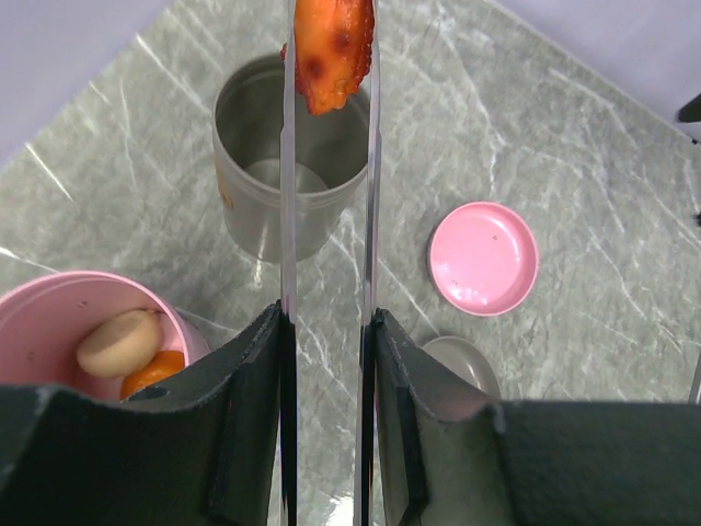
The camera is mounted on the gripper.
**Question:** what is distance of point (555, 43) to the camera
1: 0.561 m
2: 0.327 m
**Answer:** 1

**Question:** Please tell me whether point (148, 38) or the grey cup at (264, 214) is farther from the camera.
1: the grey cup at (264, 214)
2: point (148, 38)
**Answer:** 2

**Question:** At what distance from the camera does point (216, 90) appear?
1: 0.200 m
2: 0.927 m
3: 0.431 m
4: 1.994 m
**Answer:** 3

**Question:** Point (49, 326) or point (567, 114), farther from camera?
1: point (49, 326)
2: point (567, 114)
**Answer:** 2

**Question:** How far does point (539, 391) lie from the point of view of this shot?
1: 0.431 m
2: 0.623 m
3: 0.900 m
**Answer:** 1

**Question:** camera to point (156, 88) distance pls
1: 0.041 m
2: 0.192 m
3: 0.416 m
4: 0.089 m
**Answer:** 3

